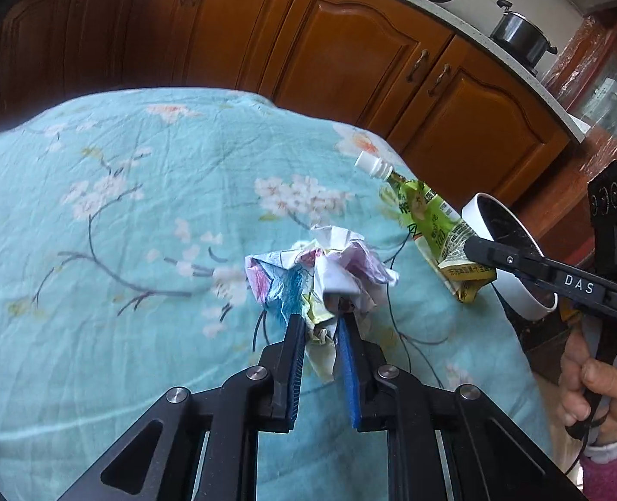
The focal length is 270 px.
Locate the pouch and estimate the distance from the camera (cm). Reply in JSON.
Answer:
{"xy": [430, 222], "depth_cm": 19.7}

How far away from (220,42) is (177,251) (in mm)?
943

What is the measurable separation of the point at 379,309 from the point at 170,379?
0.136 meters

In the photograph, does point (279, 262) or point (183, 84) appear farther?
point (183, 84)

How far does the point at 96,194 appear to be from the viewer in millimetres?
151

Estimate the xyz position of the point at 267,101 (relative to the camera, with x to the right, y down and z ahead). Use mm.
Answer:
(-78, -272, 439)

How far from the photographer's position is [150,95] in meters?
0.339

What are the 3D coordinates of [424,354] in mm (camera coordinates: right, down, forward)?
(80, 73, 167)

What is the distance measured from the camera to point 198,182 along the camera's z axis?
0.191 meters

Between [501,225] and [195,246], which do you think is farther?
[501,225]

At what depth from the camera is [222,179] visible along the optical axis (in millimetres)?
201

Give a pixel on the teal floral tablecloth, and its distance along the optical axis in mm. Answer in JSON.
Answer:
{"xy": [123, 239], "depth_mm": 142}

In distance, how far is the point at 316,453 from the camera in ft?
0.360

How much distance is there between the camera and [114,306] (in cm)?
11.8

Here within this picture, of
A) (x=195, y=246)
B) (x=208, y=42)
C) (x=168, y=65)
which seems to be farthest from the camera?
(x=168, y=65)

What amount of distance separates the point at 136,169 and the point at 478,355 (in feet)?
1.035

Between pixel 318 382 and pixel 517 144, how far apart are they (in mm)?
827

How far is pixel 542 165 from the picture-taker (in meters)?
0.558

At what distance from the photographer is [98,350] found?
10.1 cm
